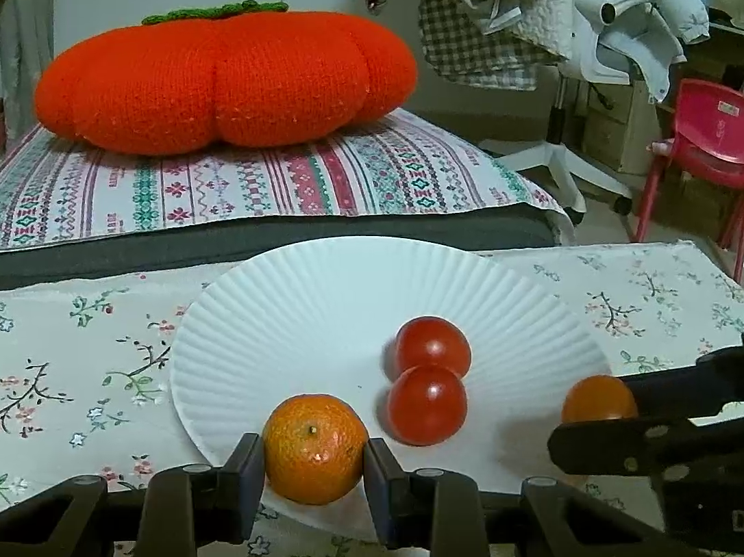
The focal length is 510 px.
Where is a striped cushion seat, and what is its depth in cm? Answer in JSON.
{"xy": [225, 183], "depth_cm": 37.3}
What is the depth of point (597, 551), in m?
0.062
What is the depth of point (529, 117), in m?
1.861
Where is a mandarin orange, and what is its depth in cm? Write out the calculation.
Location: (315, 449)
Edge pixels: (315, 394), (315, 506)
Apparent size = 506 - 394 = 112 px
Physical size ≈ 3.4 cm
Distance = focal length * physical size / apparent size = 510 * 3.4 / 112 = 15.5 cm
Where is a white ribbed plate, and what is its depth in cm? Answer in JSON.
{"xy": [301, 300], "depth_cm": 28.9}
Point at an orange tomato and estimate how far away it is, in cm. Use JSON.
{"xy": [598, 399], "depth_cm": 15.8}
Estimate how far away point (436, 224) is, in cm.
40.6
